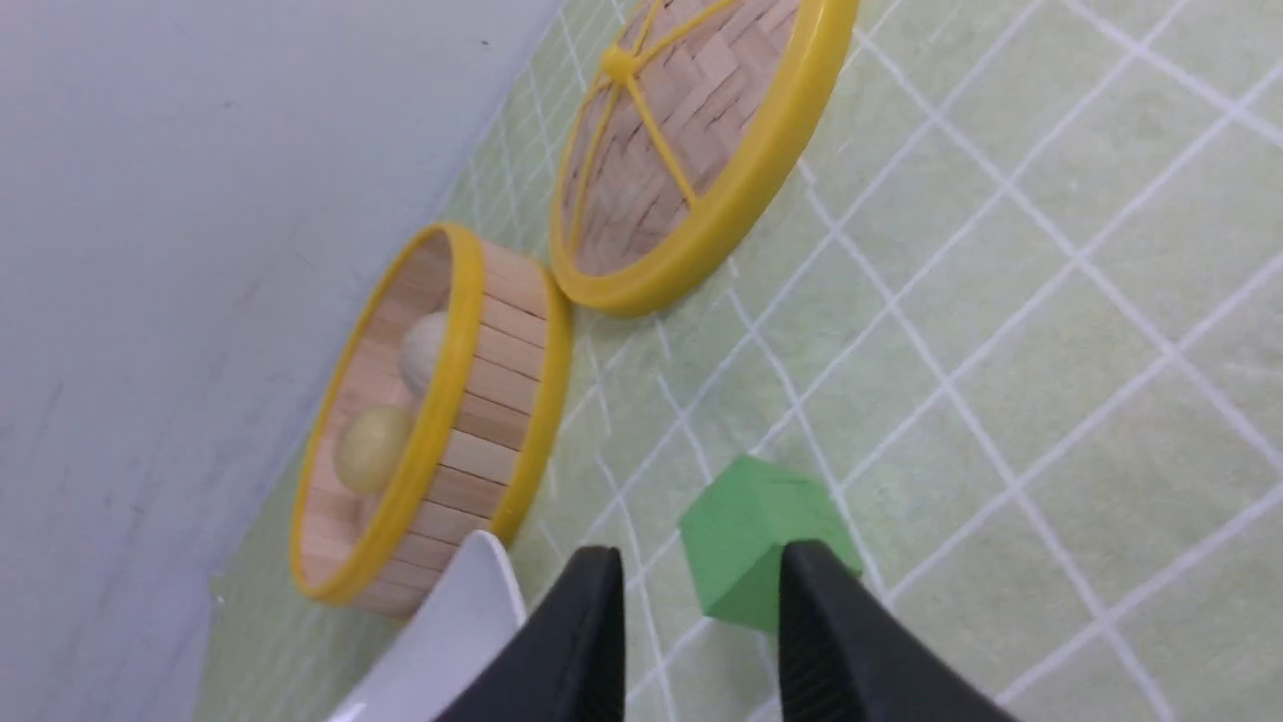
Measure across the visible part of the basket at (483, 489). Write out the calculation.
Real size ≈ 17.1 cm
Opposite edges: (366, 609), (506, 249)
Size in pixels = √((506 − 366)² + (609 − 249)²) = 386 px
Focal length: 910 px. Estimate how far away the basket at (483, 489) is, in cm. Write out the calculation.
Depth = focal length × real size ÷ size in pixels = 910 × 17.1 ÷ 386 = 40.3 cm
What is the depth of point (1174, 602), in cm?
17.3
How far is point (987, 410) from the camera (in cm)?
22.1
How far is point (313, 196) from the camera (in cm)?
66.8
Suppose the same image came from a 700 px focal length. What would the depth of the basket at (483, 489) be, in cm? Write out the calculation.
Depth = focal length × real size ÷ size in pixels = 700 × 17.1 ÷ 386 = 31.0 cm
